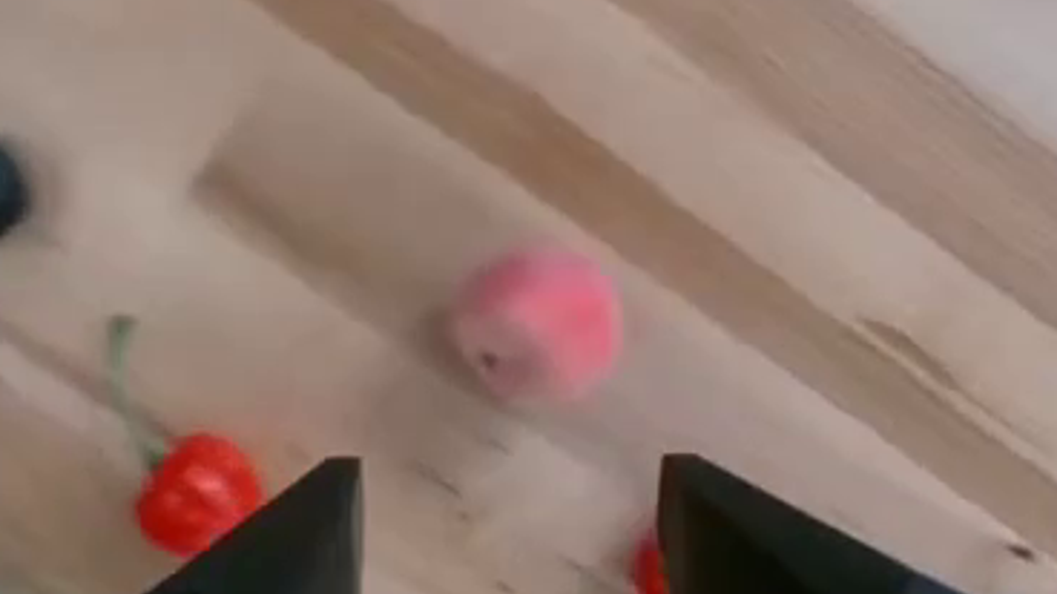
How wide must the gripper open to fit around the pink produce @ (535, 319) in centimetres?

3.9

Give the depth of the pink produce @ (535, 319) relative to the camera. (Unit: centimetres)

20.1

